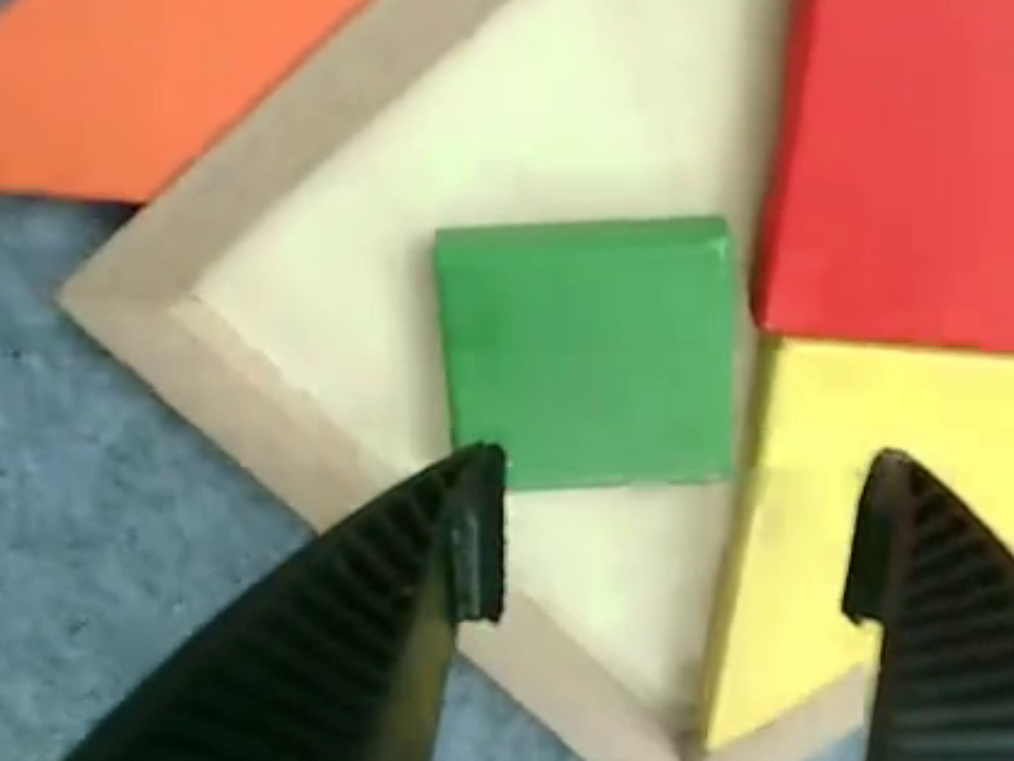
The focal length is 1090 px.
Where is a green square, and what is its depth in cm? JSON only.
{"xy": [587, 331], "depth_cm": 13.3}
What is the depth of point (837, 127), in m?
0.123
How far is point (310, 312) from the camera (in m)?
0.140
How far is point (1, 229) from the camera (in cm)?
13.9
